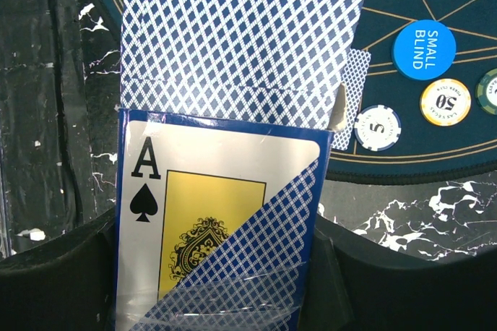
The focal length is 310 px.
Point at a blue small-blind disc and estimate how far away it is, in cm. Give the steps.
Location: (425, 42)
Edge pixels: (393, 50), (455, 50)
Apparent size = 455 - 393 = 62 px
Physical size ~ 5.0 cm
Distance = focal length * physical size / apparent size = 310 * 5.0 / 62 = 25.0 cm
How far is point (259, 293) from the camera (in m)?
0.098
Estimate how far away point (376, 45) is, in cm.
26.9
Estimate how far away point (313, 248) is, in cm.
9.3
